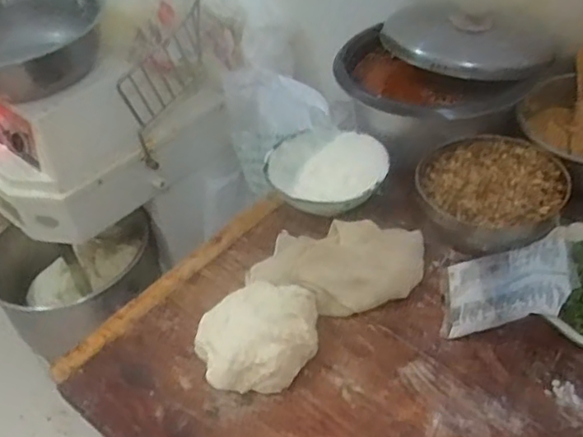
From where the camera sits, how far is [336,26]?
1.34m

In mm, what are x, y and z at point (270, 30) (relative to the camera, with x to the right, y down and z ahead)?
(-43, -385, 1314)

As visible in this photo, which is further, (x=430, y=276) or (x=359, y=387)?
(x=430, y=276)

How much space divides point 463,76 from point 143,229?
0.77 meters

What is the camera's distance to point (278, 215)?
0.91 meters

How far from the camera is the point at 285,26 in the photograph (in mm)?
1369

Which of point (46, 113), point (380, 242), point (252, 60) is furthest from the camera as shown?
point (252, 60)

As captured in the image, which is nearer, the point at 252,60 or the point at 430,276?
the point at 430,276

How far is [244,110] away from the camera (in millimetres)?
1369

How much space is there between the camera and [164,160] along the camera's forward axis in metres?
1.30

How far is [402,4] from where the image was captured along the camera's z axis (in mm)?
1231

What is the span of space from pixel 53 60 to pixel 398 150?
0.65 m

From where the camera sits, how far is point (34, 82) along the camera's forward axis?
1.15 meters

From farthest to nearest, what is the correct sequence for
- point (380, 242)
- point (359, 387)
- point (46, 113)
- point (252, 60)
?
point (252, 60) → point (46, 113) → point (380, 242) → point (359, 387)

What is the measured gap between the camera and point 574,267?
0.67 metres

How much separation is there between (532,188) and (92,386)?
55.1 centimetres

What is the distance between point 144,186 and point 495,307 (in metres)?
0.82

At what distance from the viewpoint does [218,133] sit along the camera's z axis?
1368 mm

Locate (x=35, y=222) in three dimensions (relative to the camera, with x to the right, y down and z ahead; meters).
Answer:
(-0.480, 0.007, 1.203)

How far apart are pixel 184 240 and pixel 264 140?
0.909 ft

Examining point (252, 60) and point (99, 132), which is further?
point (252, 60)

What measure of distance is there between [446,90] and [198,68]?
0.59 m

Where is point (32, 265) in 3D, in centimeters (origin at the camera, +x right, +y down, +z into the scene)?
(-56.8, 10.4, 140.4)
